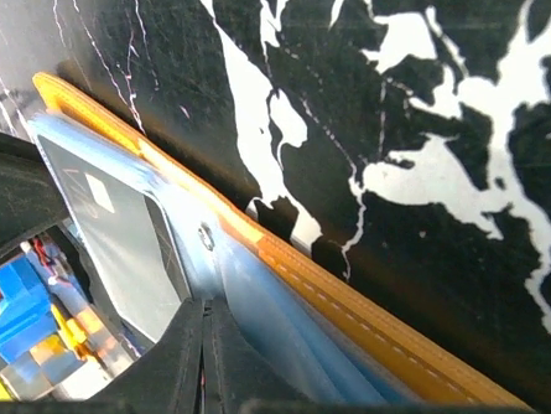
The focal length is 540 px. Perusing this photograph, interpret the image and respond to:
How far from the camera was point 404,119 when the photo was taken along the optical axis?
0.063 metres

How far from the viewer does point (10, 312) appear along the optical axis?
0.755 meters

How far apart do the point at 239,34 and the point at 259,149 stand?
0.066 ft

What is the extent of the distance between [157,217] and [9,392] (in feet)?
2.536

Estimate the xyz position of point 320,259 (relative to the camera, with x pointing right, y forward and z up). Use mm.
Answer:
(8, 96, -9)

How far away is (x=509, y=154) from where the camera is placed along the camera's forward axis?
0.056 metres

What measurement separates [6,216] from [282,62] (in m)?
0.138

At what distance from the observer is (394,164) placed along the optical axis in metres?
0.068

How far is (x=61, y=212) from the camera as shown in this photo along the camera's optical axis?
185 mm

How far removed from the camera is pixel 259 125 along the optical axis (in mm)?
87

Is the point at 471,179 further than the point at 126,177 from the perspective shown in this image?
No

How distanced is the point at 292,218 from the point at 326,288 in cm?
1.3

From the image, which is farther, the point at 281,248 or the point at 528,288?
the point at 281,248

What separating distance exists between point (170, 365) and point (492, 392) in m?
0.050

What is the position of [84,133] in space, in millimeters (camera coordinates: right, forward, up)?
(-49, 135, 19)

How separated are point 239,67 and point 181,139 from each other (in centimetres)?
3.4

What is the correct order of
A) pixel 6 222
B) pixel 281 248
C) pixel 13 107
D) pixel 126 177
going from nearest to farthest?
pixel 281 248 < pixel 126 177 < pixel 6 222 < pixel 13 107

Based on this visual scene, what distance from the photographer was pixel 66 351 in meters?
0.775

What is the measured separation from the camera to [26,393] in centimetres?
75.5

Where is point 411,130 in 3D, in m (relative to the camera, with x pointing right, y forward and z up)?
(0.015, 0.063, 0.008)

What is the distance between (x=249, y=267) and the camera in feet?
0.352

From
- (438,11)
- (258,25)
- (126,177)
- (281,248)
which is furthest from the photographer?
(126,177)

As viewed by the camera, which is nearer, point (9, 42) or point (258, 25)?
point (258, 25)
